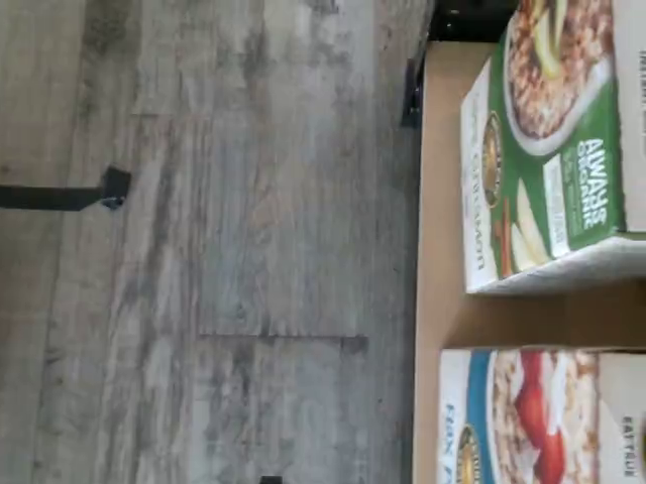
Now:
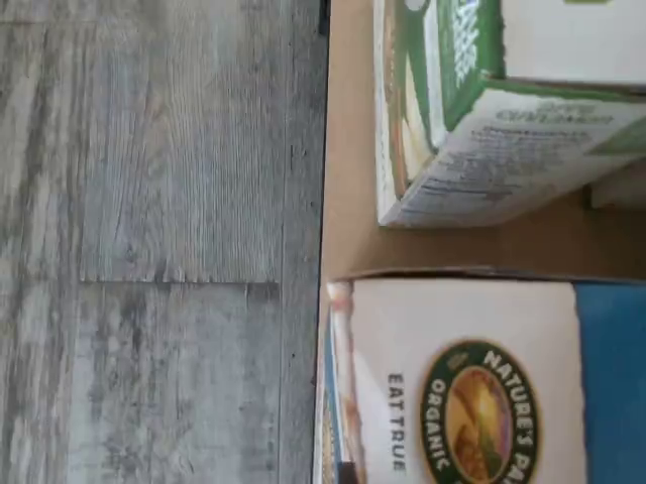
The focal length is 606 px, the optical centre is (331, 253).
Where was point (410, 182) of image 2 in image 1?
[519, 271]
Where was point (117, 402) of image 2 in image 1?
[229, 440]
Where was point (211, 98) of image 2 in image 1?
[309, 179]
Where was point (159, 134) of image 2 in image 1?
[265, 210]
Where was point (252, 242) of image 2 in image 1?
[344, 302]
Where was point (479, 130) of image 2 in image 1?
[595, 252]
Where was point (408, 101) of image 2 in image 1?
[520, 214]
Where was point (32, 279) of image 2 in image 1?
[158, 333]
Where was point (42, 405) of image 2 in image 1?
[165, 442]
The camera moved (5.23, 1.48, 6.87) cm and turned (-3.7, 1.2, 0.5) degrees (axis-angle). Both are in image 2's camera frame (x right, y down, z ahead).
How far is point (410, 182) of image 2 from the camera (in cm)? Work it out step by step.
Same point in image 1: (519, 271)
Lens distortion: small
Corrected for the turn = (519, 271) rotated by (3.7, -1.2, -0.5) degrees = (505, 230)
Shift in x = 505 - 410 = 95 px
Pixels from centre = 505 - 331 = 174 px
Depth = (focal length · move right - pixels from centre · move ahead) / shift = (606 · 5.23 - 174 · 6.87) / 95 = (3169.38 - 1195.38) / 95 = 1974 / 95 = 20.8 cm
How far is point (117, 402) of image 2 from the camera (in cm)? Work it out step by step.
Same point in image 1: (229, 440)
Lens distortion: small
Corrected for the turn = (229, 440) rotated by (3.7, -1.2, -0.5) degrees = (219, 399)
Shift in x = 219 - 117 = 102 px
Pixels from centre = 219 - 331 = -112 px
Depth = (focal length · move right - pixels from centre · move ahead) / shift = (606 · 5.23 - (-112) · 6.87) / 102 = (3169.38 - (-769.44)) / 102 = 3938.82 / 102 = 38.6 cm
